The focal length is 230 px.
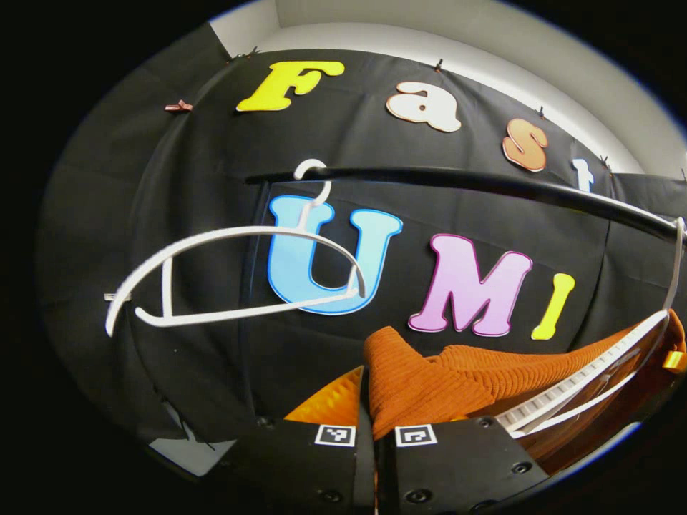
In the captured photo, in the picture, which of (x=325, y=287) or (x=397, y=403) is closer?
(x=397, y=403)

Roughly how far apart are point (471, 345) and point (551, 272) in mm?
416

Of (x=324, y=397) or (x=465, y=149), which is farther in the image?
(x=465, y=149)

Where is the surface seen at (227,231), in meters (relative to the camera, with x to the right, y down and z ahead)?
(-0.102, -0.026, 0.181)

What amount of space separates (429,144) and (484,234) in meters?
0.34

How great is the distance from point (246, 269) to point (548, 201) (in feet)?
1.27

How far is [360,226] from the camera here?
21.95 inches

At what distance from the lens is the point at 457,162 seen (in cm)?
55.9

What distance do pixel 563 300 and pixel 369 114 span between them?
1.02 metres

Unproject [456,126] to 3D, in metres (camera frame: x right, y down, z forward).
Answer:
(0.341, -0.486, 0.555)

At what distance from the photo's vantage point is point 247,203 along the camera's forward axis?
577 mm

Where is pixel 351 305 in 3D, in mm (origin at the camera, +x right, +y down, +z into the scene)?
(17, 134, 557)

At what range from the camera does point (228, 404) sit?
650 mm

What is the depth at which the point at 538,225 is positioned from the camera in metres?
0.55

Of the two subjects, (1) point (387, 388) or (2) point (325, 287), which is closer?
(1) point (387, 388)

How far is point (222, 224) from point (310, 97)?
526mm

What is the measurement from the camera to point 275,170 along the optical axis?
574 millimetres

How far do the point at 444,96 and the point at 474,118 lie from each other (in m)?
0.14

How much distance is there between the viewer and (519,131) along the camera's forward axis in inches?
21.06

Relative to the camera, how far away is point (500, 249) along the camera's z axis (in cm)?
55.8

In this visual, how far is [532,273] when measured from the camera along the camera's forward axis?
0.56 metres
